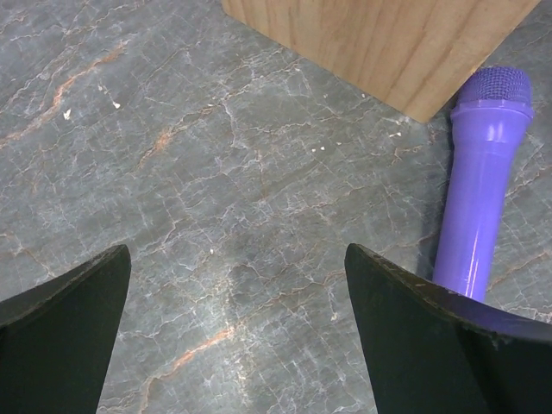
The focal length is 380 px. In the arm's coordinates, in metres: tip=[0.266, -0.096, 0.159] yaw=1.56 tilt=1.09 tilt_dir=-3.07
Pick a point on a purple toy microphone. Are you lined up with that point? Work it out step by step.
Purple toy microphone: pixel (491, 112)
Where the gripper would land if lowered vertically: (265, 270)
Offset right in the picture ≈ 0.155 m
Offset up in the picture ≈ 0.101 m
Picture right, in the arm's axes = (cos(yaw), sin(yaw)) = (cos(1.56), sin(1.56)) = (0.011, 1.000)
Picture up, in the arm's axes = (-sin(yaw), cos(yaw)) = (-1.000, 0.011)
Move = offset right × picture right + offset up × picture up = 0.155 × (0.011, 1.000) + 0.101 × (-1.000, 0.011) = (-0.099, 0.156) m
Goal = tip + move = (0.266, -0.096) + (-0.099, 0.156) = (0.167, 0.060) m
Length of the move = √((-0.099)² + 0.156²) = 0.185 m
Lined up (within 0.02 m)? 0.185 ≥ 0.02, so no
